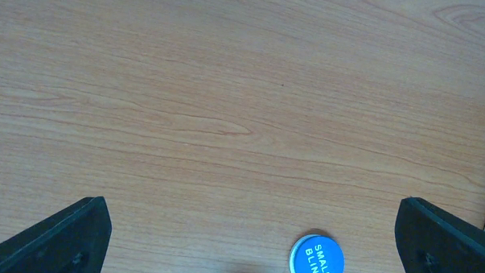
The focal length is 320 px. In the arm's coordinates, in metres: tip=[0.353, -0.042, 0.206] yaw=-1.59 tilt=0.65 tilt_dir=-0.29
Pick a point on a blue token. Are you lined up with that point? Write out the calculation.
Blue token: pixel (316, 258)
Going straight down, the gripper lands at: (209, 182)
Gap right in the picture ≈ 0.095 m
Gap up in the picture ≈ -0.066 m
Picture right, in the arm's axes = (cos(yaw), sin(yaw)) = (cos(-1.59), sin(-1.59)) = (-0.019, -1.000)
Picture up, in the arm's axes = (-sin(yaw), cos(yaw)) = (1.000, -0.019)
Move = gap right × picture right + gap up × picture up = 0.095 × (-0.019, -1.000) + (-0.066) × (1.000, -0.019) = (-0.068, -0.094) m
Target = tip + move = (0.353, -0.042) + (-0.068, -0.094) = (0.285, -0.136) m
Length of the move = √((-0.068)² + (-0.094)²) = 0.116 m
Lined up (within 0.02 m)? 0.116 ≥ 0.02, so no
